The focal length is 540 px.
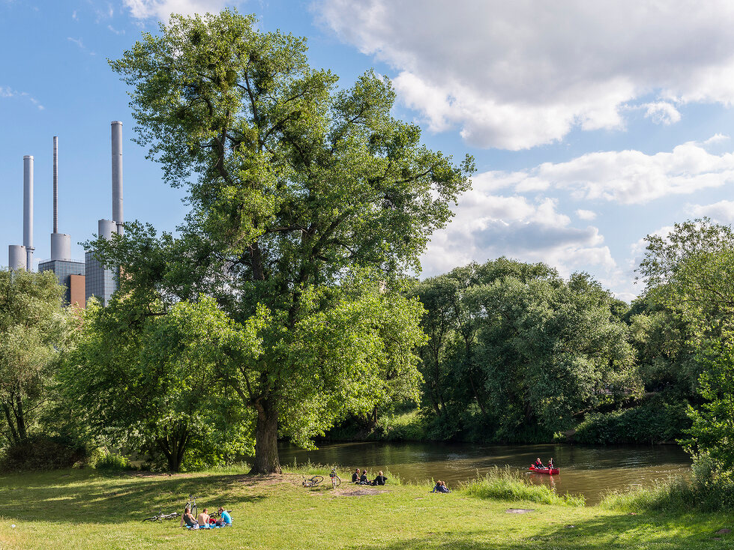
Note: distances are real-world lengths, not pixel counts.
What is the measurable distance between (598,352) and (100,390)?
3804 centimetres

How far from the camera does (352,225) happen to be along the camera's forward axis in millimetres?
26069

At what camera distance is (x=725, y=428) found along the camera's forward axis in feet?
52.6

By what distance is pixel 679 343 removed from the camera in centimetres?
4538

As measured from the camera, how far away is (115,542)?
13627 mm

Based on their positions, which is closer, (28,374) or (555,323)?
(28,374)

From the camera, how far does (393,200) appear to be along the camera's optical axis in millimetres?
27675

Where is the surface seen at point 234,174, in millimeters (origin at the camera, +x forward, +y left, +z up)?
(25052, 6167, 4682)

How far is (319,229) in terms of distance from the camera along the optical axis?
86.7 ft

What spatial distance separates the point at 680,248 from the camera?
40.8m

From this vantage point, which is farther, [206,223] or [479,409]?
[479,409]

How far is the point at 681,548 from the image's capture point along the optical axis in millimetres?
12260

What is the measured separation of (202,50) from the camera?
2388 cm

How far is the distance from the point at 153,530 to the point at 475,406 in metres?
45.5

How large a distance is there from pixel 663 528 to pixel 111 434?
26786 millimetres

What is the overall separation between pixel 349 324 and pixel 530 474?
57.2 ft

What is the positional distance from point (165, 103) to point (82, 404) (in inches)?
683

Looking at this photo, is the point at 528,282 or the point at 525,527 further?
the point at 528,282

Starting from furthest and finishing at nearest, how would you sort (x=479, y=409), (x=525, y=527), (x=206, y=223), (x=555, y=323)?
(x=479, y=409) → (x=555, y=323) → (x=206, y=223) → (x=525, y=527)

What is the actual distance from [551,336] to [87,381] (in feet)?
115

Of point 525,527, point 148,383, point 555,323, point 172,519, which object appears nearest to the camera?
point 525,527

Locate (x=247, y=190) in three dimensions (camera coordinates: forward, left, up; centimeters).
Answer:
(2293, 510, 358)

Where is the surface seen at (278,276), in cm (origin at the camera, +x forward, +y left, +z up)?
(2541, 416, -9)
